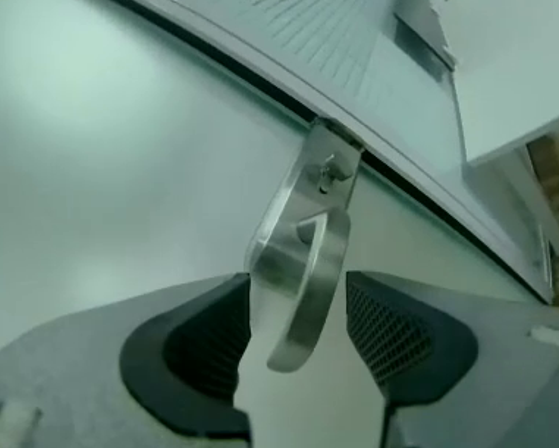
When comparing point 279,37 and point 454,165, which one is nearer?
point 279,37

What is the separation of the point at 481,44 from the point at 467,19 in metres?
0.219

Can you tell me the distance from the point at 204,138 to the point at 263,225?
0.097 m

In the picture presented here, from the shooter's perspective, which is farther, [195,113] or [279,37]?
[279,37]

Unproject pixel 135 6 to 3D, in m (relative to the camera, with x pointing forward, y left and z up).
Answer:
(0.164, 0.190, 0.254)

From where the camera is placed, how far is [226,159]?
19.5 cm

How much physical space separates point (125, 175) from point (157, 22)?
0.198 metres

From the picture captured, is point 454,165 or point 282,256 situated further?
point 454,165

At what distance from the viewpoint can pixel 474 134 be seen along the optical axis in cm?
31.3

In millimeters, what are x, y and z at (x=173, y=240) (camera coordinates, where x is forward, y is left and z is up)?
(170, 83, -15)

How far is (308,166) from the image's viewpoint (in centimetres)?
20.5

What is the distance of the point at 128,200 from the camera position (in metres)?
0.160

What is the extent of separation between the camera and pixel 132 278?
0.507ft

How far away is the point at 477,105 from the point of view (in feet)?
1.025

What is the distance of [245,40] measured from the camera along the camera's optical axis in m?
0.198

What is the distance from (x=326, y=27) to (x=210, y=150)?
1.097 feet

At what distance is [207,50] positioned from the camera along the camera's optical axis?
196 mm

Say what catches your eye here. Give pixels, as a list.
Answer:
- handle [307, 235]
